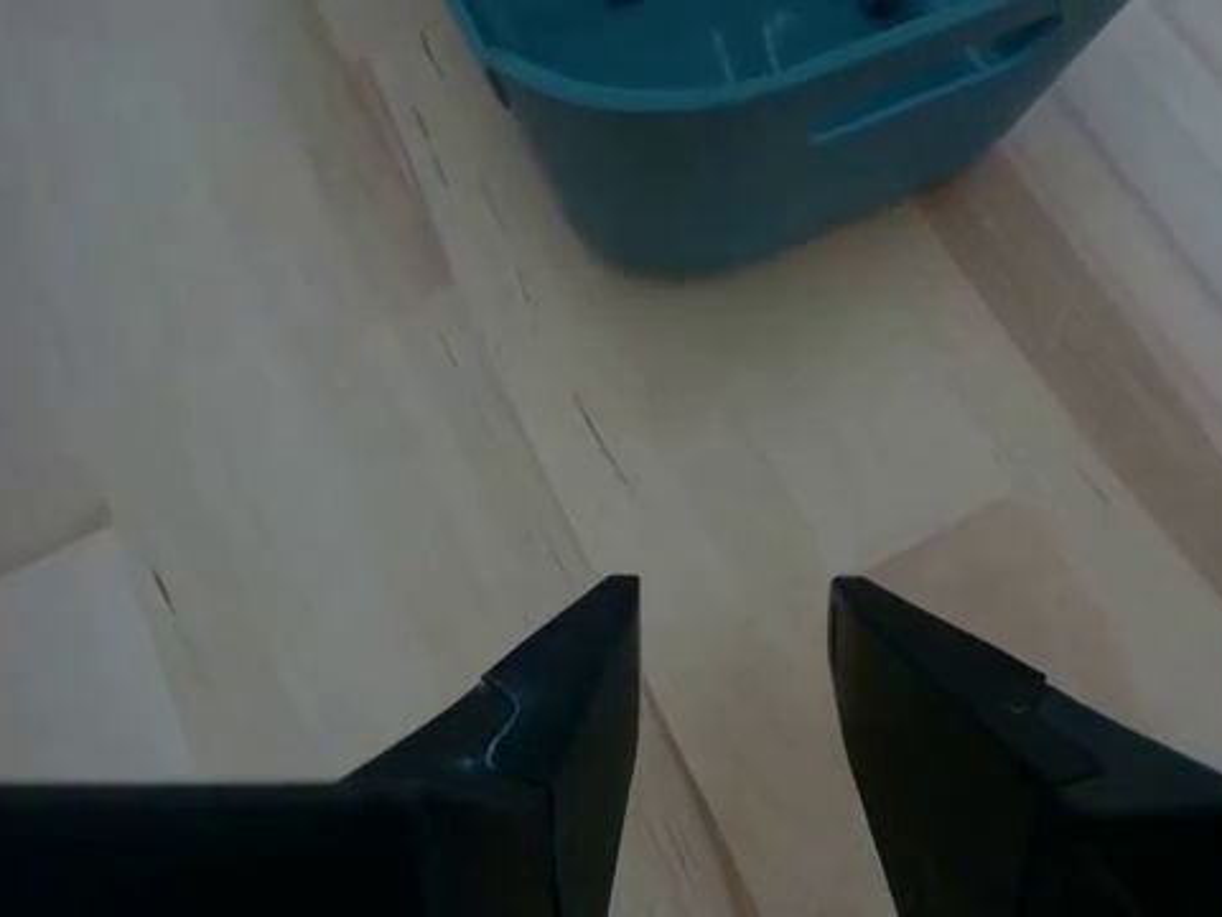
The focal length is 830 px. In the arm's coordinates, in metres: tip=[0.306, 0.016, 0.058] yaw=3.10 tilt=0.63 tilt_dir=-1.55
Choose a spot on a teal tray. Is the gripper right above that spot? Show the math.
Teal tray: at (772, 105)
Going straight down, the gripper lands at: (716, 638)
Error right in the picture ≈ 0.008 m
Error up in the picture ≈ 0.074 m
Picture right, in the arm's axes = (cos(yaw), sin(yaw)) = (cos(3.10), sin(3.10)) = (-0.999, 0.042)
Picture up, in the arm's axes = (-sin(yaw), cos(yaw)) = (-0.042, -0.999)
Move = error right * picture right + error up * picture up = 0.008 * (-0.999, 0.042) + 0.074 * (-0.042, -0.999) = (-0.011, -0.074) m
Target = tip + move = (0.306, 0.016) + (-0.011, -0.074) = (0.295, -0.058) m
Distance to move = sqrt((-0.011)^2 + (-0.074)^2) = 0.075 m
Lined up (within 0.02 m)? 0.075 >= 0.02, so no
